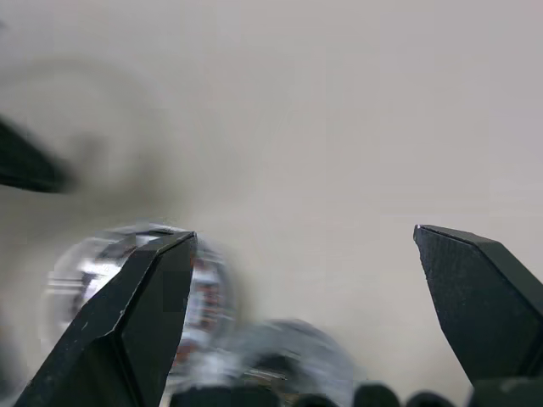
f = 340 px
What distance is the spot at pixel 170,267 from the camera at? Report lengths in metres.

Roughly 0.081 m

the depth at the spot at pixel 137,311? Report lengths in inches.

Roughly 2.5 in

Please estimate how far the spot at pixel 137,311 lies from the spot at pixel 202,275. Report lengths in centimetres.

Roughly 14.8 cm

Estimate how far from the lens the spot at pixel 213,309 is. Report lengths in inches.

Roughly 8.1 in

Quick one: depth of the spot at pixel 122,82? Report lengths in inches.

Roughly 10.4 in

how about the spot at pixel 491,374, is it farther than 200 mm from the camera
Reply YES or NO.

NO

